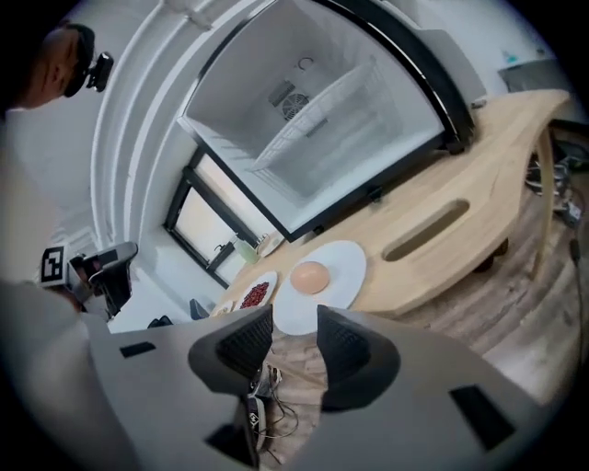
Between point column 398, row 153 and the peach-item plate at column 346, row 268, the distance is 21.9 centimeters.
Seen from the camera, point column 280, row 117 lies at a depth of 35.2 centimeters.
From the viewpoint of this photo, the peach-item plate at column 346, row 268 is 16.8 centimeters away.
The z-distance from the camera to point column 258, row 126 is 38.0 centimeters.
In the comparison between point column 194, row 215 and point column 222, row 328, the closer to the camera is point column 222, row 328.
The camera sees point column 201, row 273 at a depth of 158.8 centimeters.
